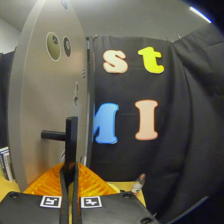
(1) What distance is the point at (0, 95) from the camera at? A rough figure will do.
Solution: Around 642 millimeters
(2) Measure how far the point at (108, 119) and the point at (109, 26) are from each other. A rough figure will do.
Solution: Around 1059 millimeters
(3) As seen in the photo, which lies farther from the camera: the point at (131, 31) or the point at (154, 83)?
Solution: The point at (131, 31)
(4) Distance to the point at (109, 26) exceeds distance to the point at (108, 119) by how much? A rough figure will do.
Solution: Around 246 millimeters
(5) Is distance camera to the point at (120, 97) smaller than 1200 millimeters? Write 1 for yes and 0 for no.
Solution: 1
